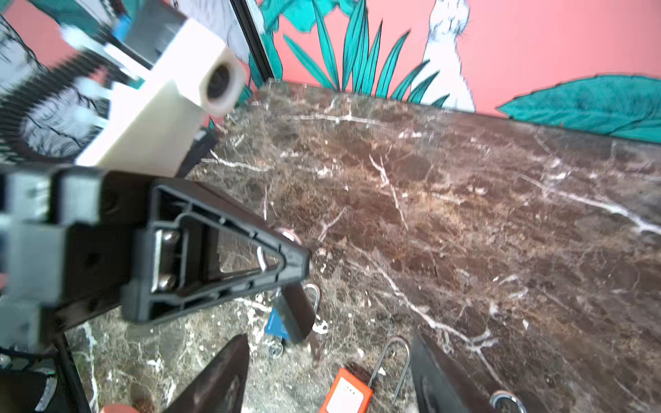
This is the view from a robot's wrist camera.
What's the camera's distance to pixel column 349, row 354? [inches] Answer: ~10.8 inches.
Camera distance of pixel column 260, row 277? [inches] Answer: ~4.8 inches.
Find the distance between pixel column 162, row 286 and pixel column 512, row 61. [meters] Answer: ~0.558 meters.
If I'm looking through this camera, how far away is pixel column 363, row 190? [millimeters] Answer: ~404 millimeters.
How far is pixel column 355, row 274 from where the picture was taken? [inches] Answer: ~12.8 inches.
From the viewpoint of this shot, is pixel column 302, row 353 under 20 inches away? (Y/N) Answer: Y.
